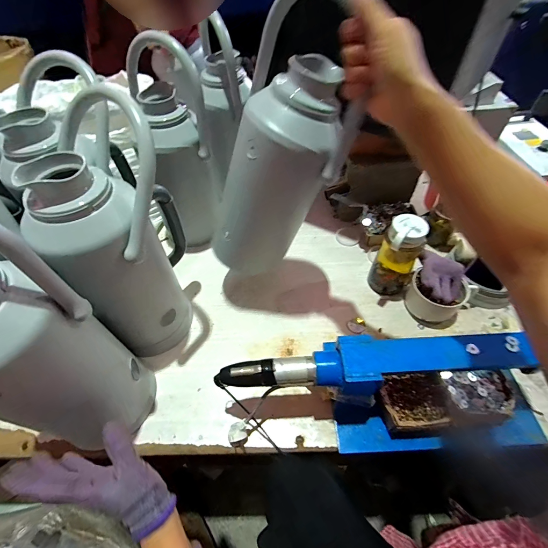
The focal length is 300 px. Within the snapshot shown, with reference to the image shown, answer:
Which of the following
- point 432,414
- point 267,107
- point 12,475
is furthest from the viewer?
point 432,414

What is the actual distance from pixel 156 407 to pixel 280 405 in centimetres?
23.2

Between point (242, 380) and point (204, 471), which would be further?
point (204, 471)

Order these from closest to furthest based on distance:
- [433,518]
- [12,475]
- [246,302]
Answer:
[12,475]
[246,302]
[433,518]

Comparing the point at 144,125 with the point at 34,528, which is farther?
the point at 34,528

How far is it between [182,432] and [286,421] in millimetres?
187

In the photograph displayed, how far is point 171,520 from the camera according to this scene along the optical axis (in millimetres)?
361

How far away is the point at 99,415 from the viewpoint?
0.468m

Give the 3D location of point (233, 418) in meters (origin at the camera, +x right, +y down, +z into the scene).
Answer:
(-0.074, 0.265, 0.546)

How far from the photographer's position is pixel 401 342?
454 millimetres

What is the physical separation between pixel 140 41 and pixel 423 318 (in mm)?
781

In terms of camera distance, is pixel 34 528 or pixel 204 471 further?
pixel 204 471

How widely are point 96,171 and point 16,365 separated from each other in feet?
0.835

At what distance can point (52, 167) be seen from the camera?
0.367m

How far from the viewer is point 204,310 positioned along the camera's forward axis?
0.689 metres

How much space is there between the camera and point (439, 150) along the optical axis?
0.321 meters

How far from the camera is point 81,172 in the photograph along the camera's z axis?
378 mm

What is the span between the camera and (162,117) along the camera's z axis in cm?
60.0

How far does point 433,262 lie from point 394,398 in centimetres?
30.2

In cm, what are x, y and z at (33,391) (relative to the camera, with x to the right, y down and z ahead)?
(-31.2, 15.2, 38.5)

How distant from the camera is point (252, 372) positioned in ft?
1.460

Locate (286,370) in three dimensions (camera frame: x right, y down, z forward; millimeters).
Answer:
(18, 144, 443)

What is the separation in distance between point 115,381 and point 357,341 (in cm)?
38.6
